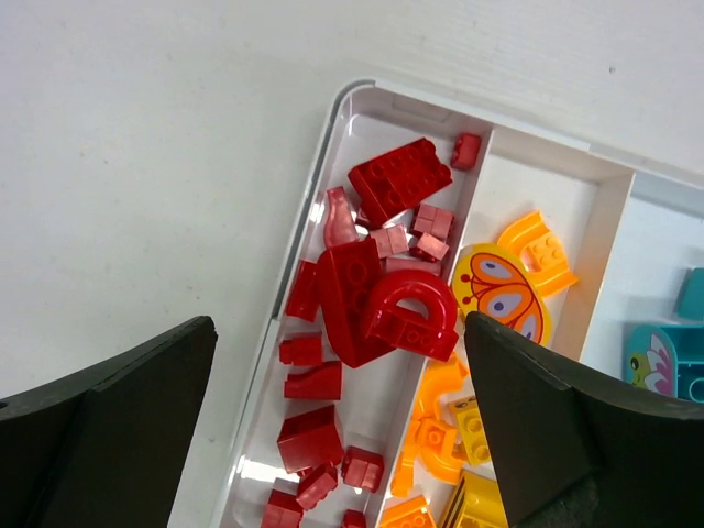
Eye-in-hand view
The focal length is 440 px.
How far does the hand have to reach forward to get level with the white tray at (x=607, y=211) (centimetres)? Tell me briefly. About 9.9 cm along the axis.
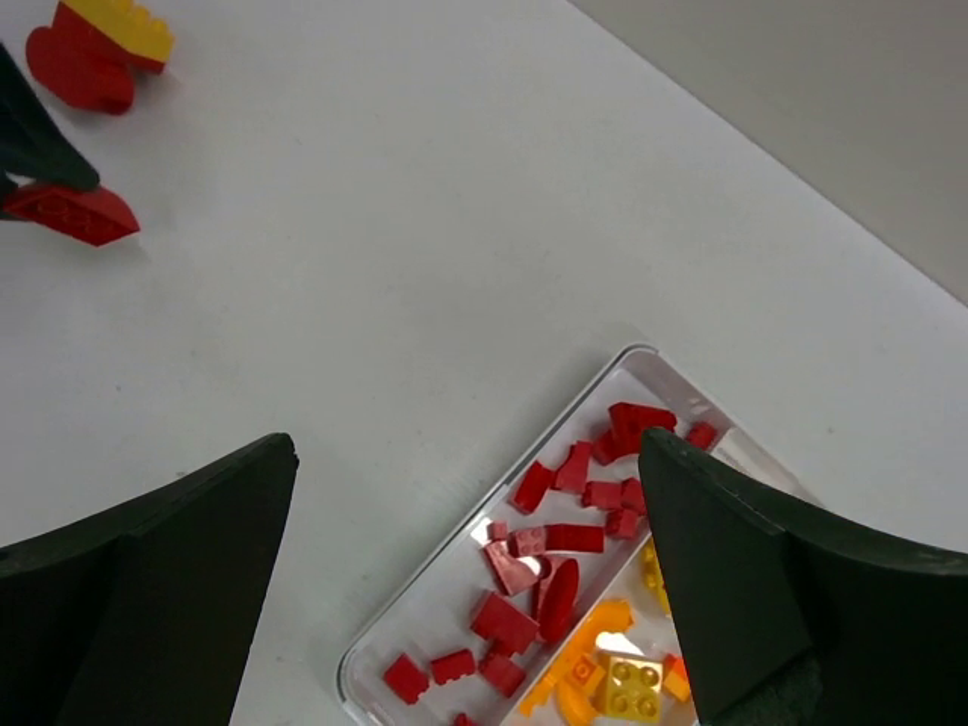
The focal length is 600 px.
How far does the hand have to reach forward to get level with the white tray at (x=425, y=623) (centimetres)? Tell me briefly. About 2.6 cm along the axis.
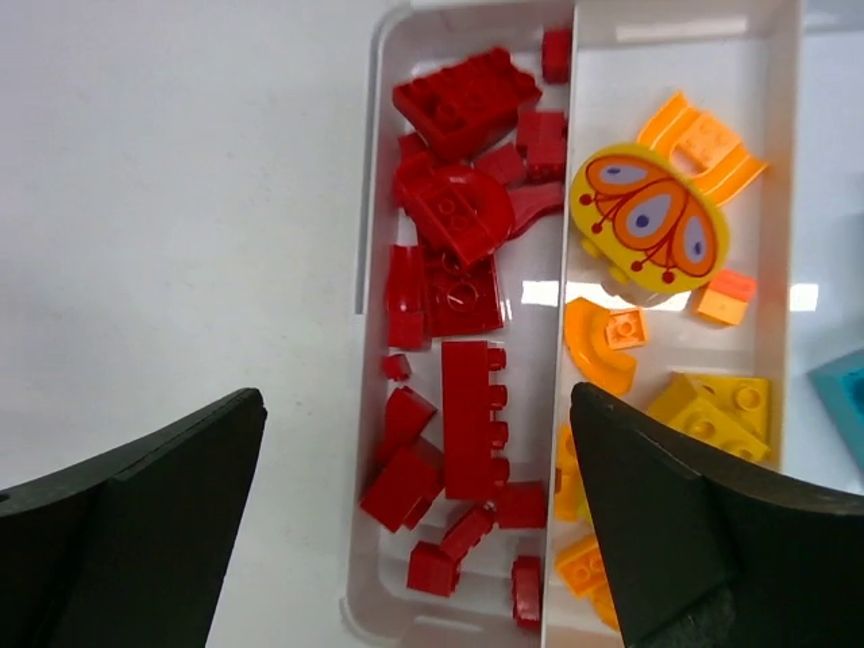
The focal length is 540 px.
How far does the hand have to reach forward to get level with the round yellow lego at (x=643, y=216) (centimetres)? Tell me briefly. About 7.5 cm along the axis.
